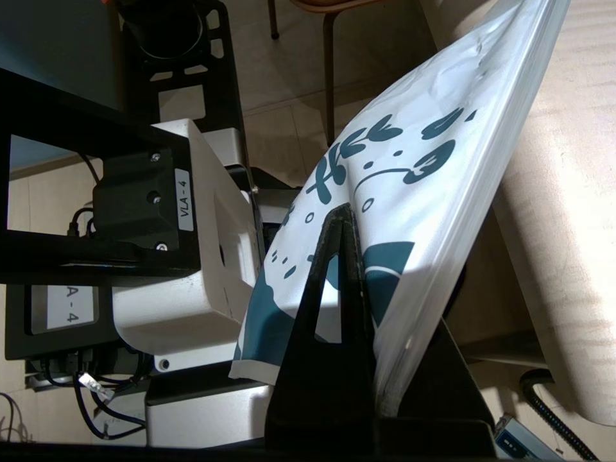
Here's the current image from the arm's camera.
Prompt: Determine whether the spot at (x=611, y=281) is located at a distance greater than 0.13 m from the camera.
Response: Yep.

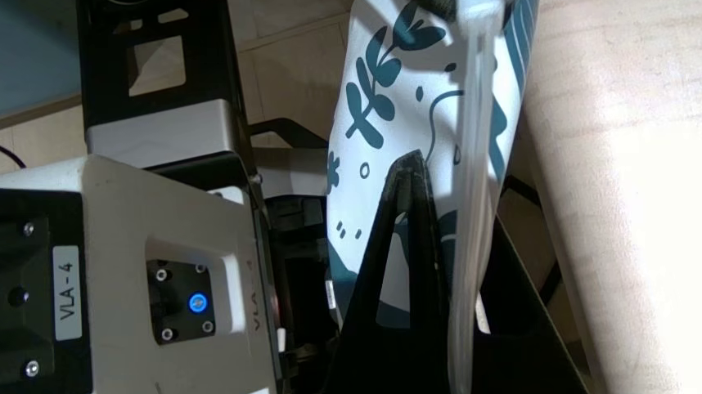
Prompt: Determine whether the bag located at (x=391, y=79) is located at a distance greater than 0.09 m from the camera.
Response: Yep.

